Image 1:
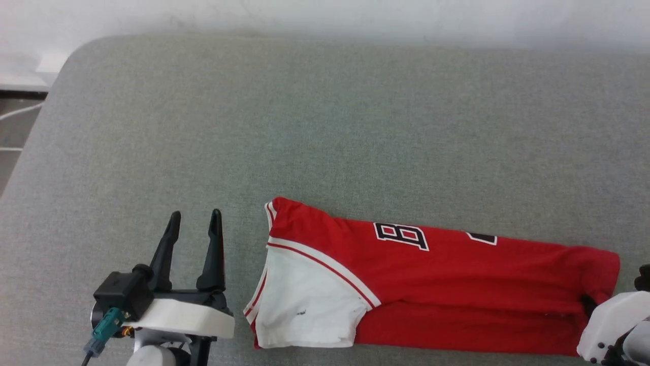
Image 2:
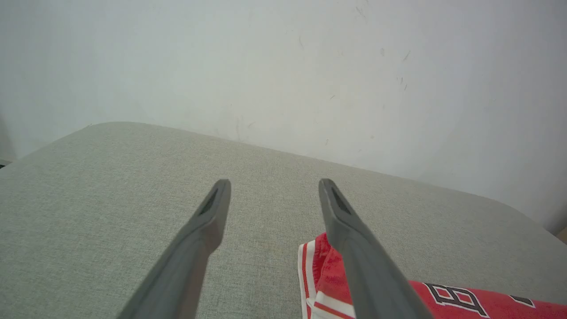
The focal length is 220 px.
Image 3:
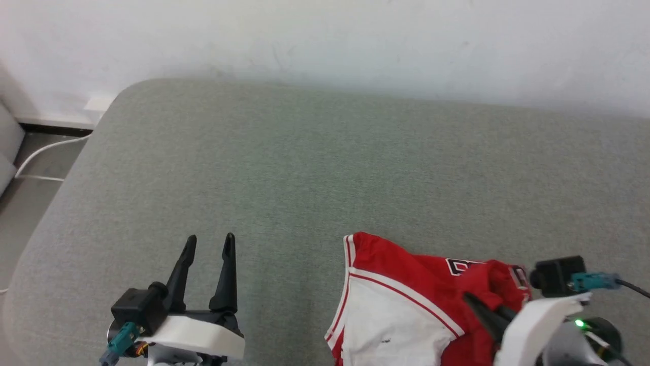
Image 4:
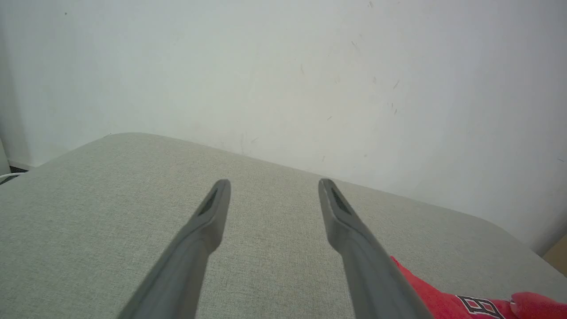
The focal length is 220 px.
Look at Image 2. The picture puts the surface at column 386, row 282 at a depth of 5.8 centimeters.
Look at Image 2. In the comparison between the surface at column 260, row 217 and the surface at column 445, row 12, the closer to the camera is the surface at column 260, row 217.
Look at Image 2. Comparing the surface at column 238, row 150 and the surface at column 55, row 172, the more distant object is the surface at column 238, row 150.
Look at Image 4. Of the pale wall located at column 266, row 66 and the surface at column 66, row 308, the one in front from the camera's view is the surface at column 66, row 308.
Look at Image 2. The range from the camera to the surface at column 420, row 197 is 42.9 centimeters.
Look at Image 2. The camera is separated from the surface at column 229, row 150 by 42.7 centimeters.
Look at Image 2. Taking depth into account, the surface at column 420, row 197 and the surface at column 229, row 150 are 39.3 centimeters apart.
